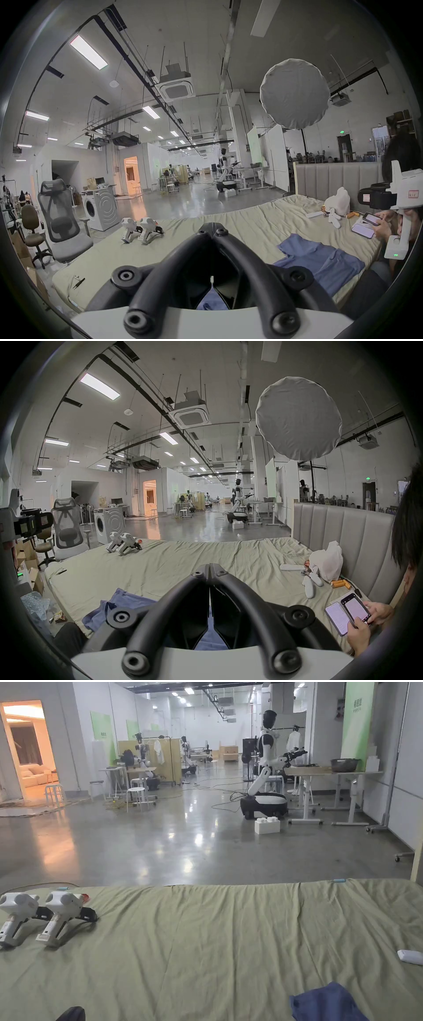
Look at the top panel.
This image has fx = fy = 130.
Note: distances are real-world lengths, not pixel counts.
(1) What is the Euclidean distance between the spot at pixel (136,106) and the spot at pixel (173,129)?
Solution: 285 cm
(2) 20 cm — is the spot at pixel (309,241) closer than that to the camera?
Solution: no
(3) What's the range from the camera to the spot at pixel (282,200)?
Solution: 117 cm
(4) For this photo, is the spot at pixel (136,106) or the spot at pixel (297,173) closer to the camera?
Solution: the spot at pixel (297,173)
(5) is the spot at pixel (277,181) more distant from the lens than the spot at pixel (173,129)
Solution: no
